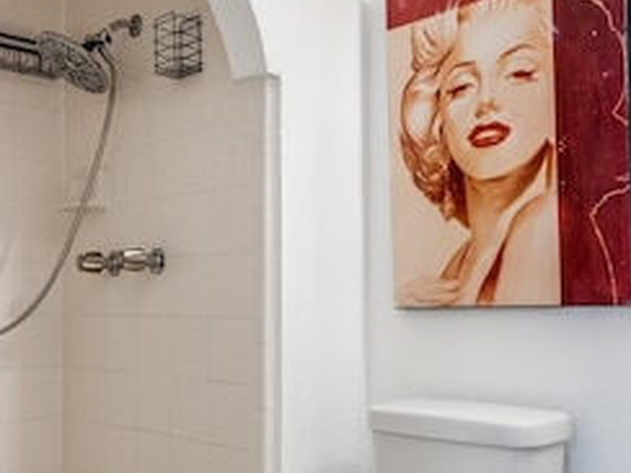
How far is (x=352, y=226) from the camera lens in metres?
1.83

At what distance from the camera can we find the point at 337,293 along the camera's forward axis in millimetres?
1783

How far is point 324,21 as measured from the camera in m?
1.82

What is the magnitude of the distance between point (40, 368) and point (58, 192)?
53 centimetres

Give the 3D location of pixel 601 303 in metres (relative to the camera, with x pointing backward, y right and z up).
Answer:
(-1.39, 0.53, -0.13)

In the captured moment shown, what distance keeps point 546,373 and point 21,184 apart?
164 centimetres

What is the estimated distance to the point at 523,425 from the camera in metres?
1.35

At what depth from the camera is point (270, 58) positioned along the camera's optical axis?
170 cm

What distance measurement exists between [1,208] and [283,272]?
1.06 m

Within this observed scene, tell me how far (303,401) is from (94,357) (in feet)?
2.79

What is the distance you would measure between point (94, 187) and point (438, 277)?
1.13 meters

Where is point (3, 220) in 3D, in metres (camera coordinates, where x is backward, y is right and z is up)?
(-2.33, -0.89, 0.03)

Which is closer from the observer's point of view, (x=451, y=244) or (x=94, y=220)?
(x=451, y=244)

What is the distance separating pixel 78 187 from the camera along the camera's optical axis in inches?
94.7

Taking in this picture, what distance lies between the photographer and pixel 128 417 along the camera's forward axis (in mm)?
2127

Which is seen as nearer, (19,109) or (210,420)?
(210,420)

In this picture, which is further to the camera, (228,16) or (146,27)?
(146,27)

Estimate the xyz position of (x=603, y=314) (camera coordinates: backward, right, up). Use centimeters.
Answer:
(-143, 55, -15)

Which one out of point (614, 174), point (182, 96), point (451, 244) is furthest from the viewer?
point (182, 96)

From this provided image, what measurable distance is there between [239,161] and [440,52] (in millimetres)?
510

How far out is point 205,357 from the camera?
1.87m

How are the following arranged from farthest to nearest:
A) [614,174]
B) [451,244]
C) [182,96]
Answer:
[182,96] > [451,244] > [614,174]

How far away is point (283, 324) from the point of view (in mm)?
1672
